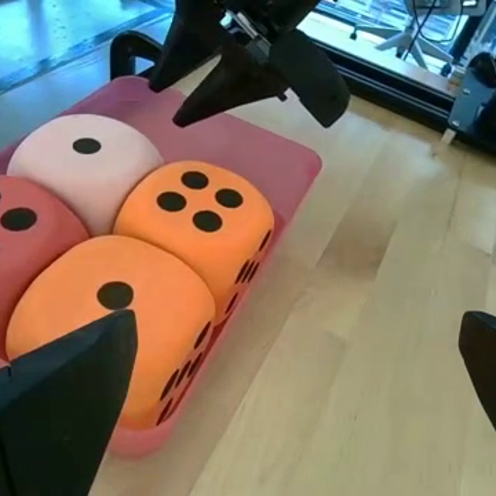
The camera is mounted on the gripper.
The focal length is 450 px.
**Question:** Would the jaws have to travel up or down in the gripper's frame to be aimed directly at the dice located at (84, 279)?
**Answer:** Move down.

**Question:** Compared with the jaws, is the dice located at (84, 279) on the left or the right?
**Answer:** From what I can see, left.

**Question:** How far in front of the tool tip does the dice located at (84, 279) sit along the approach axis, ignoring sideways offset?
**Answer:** Roughly 98 millimeters ahead of the tips.

